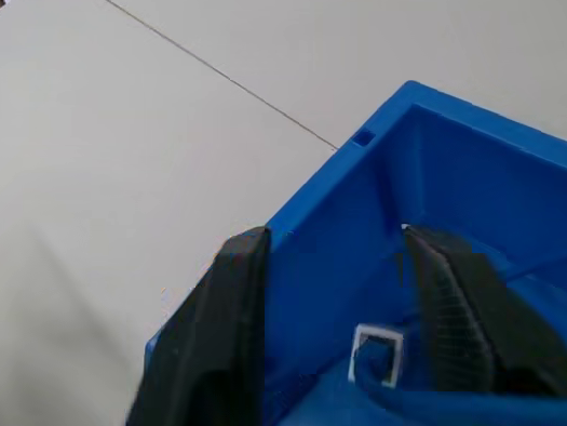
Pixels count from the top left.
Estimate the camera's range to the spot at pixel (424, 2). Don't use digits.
Thirty-three centimetres.
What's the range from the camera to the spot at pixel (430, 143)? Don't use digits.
Seventeen centimetres.
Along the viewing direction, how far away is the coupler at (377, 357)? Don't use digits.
Eighteen centimetres.
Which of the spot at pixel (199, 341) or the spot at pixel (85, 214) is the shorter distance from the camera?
The spot at pixel (199, 341).
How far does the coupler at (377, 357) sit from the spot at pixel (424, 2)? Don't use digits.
Twenty-nine centimetres.
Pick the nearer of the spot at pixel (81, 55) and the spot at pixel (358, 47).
The spot at pixel (358, 47).
